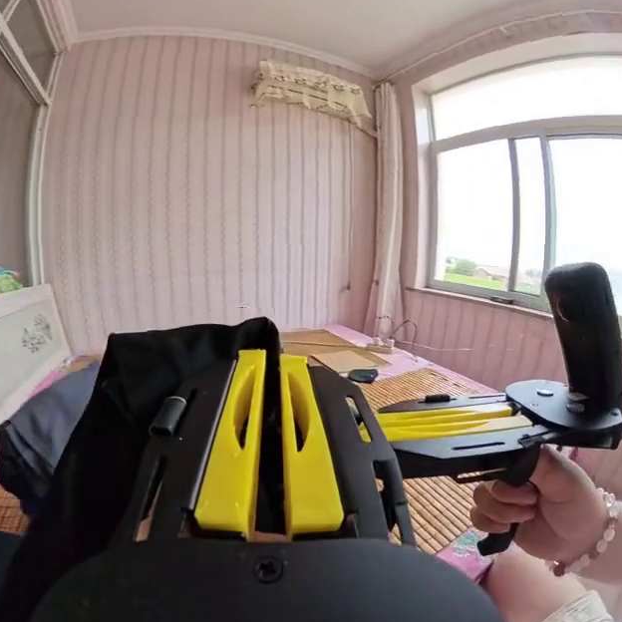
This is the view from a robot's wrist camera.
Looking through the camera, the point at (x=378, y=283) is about 3.38 m away.
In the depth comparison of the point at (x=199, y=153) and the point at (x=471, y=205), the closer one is the point at (x=199, y=153).
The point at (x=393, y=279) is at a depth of 3.29 m.
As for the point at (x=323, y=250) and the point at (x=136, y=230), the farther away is the point at (x=323, y=250).
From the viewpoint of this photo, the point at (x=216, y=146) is 2.42 m away.
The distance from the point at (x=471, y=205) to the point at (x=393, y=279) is 1.27 m.
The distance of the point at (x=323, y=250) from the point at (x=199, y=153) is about 1.66 m.
